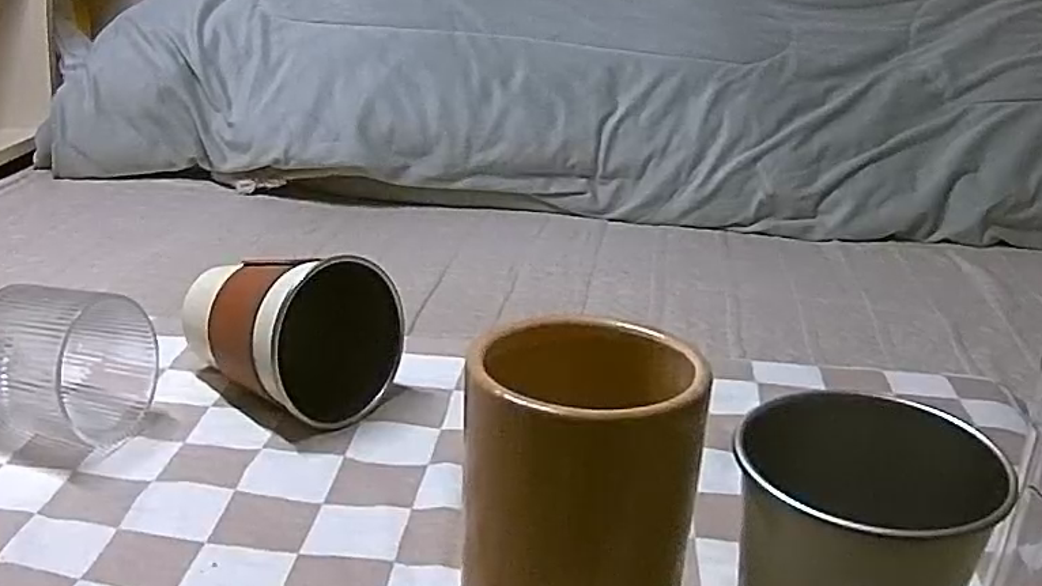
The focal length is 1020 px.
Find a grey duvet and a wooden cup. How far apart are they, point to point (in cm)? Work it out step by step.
Grey duvet: pixel (630, 57), depth ≈ 111.9 cm
Wooden cup: pixel (585, 414), depth ≈ 25.8 cm
Gap in the image plane ≈ 36.9 cm
Depth gap = 111.9 − 25.8 = 86.1 cm
Total distance = √(gap in the image plane² + depth gap²) = √(36.9² + 86.1²) = 93.7 cm
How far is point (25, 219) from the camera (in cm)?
96.1
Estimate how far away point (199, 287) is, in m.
0.519
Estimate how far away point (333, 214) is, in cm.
108.0
